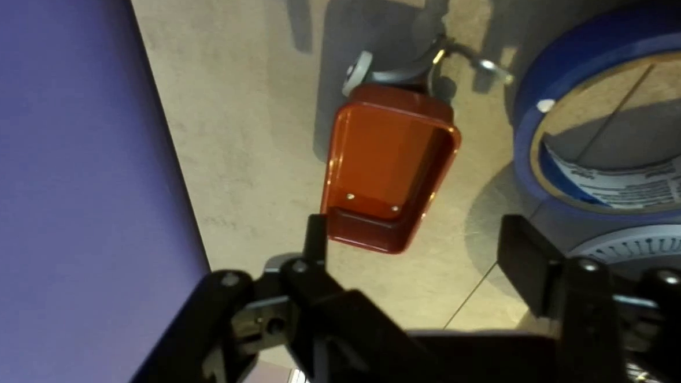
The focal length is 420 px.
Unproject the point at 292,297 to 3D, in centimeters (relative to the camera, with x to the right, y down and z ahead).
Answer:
(-1.3, 2.8, 11.2)

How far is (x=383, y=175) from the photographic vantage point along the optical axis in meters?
0.208

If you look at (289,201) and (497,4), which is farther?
(289,201)

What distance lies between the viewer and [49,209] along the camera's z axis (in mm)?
226

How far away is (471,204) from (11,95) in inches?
9.09

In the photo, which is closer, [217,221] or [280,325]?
[280,325]

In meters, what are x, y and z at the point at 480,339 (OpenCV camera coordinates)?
(0.031, 0.033, 0.095)

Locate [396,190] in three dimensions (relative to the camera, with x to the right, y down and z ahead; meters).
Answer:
(0.028, -0.001, 0.214)

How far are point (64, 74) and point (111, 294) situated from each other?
17.6cm

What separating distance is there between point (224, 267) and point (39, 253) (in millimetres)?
170

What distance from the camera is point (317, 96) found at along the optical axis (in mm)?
210

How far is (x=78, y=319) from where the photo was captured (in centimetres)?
28.8

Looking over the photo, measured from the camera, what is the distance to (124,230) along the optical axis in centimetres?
29.1

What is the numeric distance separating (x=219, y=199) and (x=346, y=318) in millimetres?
228

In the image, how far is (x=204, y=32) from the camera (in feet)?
0.649

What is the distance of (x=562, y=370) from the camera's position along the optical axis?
7.4 cm

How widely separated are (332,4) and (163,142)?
0.161m

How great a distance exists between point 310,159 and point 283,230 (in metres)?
0.084

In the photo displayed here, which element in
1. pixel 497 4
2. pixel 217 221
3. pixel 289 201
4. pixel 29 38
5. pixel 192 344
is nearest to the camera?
pixel 192 344

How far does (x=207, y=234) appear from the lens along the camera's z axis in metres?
0.345

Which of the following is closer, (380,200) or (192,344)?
(192,344)

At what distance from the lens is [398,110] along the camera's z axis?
154 mm

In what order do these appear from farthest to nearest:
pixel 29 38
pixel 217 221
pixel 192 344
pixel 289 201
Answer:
1. pixel 217 221
2. pixel 289 201
3. pixel 29 38
4. pixel 192 344
